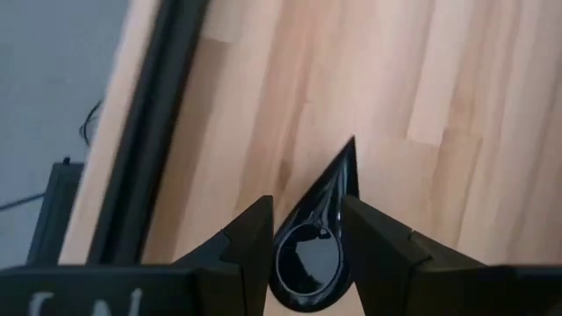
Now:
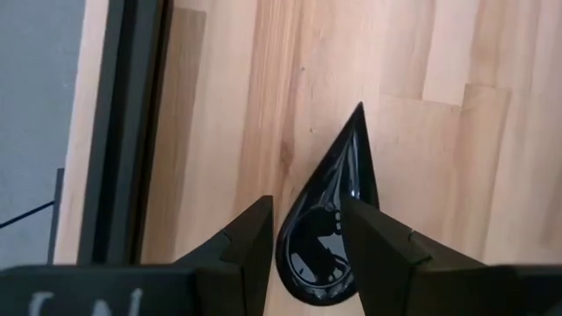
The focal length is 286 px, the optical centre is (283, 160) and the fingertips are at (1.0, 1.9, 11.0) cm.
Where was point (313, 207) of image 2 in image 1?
[303, 222]
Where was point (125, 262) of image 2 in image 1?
[130, 261]
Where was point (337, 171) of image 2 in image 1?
[327, 193]
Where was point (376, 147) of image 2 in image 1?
[363, 174]
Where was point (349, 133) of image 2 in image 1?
[341, 162]
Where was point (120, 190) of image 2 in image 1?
[137, 193]
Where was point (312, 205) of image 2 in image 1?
[303, 220]
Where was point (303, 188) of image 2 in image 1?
[296, 204]
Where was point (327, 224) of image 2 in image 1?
[315, 237]
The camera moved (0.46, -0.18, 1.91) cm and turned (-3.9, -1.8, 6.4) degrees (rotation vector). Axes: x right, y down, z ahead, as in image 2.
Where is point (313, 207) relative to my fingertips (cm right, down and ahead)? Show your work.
Match in image 1: (303, 222)
Lens distortion: small
Corrected for the turn = (303, 222) rotated by (3.9, 1.8, -6.4) degrees = (317, 199)
Parallax in y = 199 - 207 = -8 px, too small to triangulate
Depth by eye: about 12.6 cm
Right of the camera = (x - centre x) * depth / focal length = (313 - 283) * 12.6 / 286 = 1.3 cm
Down from the camera = (y - centre y) * depth / focal length = (207 - 160) * 12.6 / 286 = 2.1 cm
From the fingertips = (right, down, depth) - fingertips = (1.3, 2.1, 12.6) - (1.0, 1.9, 11.0) = (0.3, 0.2, 1.6) cm
Would closing now pinch that exact spot? maybe
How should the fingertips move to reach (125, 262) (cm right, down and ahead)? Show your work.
Match in image 1: (130, 261)
Lens distortion: small
Corrected for the turn = (130, 261) rotated by (3.9, 1.8, -6.4) degrees = (155, 253)
Parallax in x = 155 - 125 = 30 px
Pixels from centre = 155 - 283 = -128 px
Depth = (focal length * move right - pixels from centre * move ahead) / parallax = (286 * 0.46 - (-128) * 1.91) / 30 = (131.56 - (-244.48)) / 30 = 376.04 / 30 = 12.5 cm
Right of the camera = (x - centre x) * depth / focal length = (125 - 283) * 12.5 / 286 = -6.9 cm
Down from the camera = (y - centre y) * depth / focal length = (262 - 160) * 12.5 / 286 = 4.5 cm
From the fingertips = (right, down, depth) - fingertips = (-6.9, 4.5, 12.5) - (1.0, 1.9, 11.0) = (-7.9, 2.6, 1.5) cm
Would closing now pinch that exact spot? no
